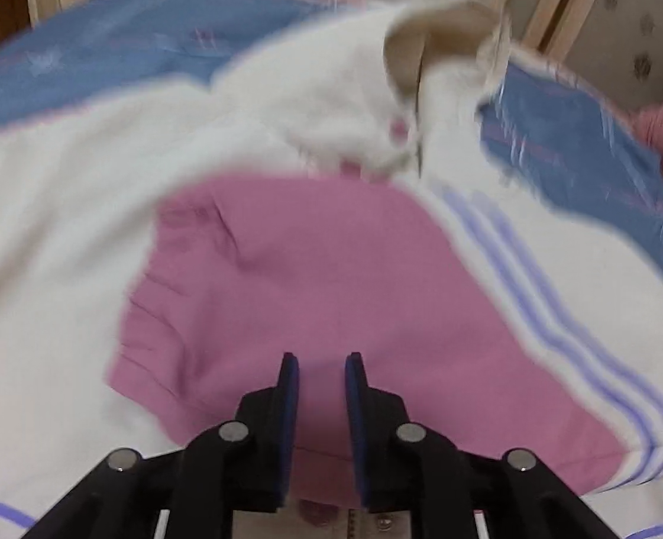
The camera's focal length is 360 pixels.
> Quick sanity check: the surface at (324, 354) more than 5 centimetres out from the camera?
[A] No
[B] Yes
B
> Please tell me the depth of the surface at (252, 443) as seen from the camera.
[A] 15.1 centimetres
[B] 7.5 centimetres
B
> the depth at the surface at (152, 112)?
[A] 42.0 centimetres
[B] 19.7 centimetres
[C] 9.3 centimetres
B
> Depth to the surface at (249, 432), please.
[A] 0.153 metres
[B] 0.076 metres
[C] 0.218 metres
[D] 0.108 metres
B
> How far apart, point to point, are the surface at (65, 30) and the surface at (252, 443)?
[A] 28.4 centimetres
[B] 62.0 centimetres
B
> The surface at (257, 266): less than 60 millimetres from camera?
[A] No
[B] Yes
A
